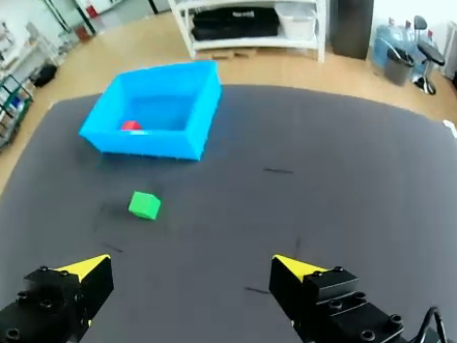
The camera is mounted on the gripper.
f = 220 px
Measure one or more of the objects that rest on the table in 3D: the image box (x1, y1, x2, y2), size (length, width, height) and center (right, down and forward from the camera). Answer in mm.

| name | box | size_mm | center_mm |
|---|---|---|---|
| green cube | [128, 192, 161, 220] | [36, 33, 29] | [-116, 52, 294] |

